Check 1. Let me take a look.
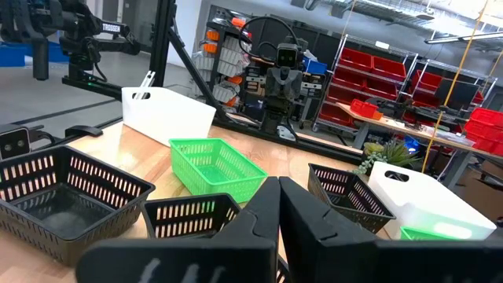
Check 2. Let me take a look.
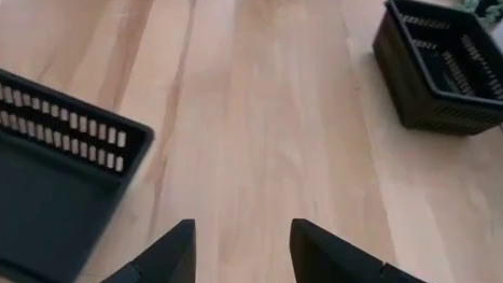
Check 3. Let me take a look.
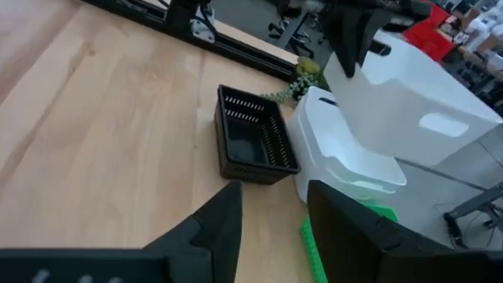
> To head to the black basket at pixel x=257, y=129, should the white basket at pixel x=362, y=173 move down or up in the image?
up
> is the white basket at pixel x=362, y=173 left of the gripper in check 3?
no
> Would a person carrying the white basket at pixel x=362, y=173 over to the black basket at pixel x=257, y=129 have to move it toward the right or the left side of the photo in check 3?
left
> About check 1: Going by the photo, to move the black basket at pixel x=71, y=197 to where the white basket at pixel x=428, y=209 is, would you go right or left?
right
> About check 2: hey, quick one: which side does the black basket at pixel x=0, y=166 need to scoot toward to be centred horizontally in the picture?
right
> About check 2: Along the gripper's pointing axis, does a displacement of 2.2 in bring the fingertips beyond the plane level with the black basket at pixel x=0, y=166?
no
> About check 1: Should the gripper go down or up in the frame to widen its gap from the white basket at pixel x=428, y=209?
up
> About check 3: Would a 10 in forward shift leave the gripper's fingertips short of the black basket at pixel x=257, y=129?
yes
